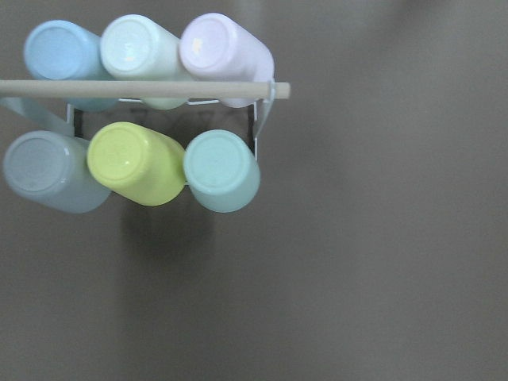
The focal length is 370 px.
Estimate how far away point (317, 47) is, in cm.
50.7
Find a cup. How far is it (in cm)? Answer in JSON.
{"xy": [46, 171], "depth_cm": 31.0}
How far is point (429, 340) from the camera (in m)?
0.459
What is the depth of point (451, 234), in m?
0.479
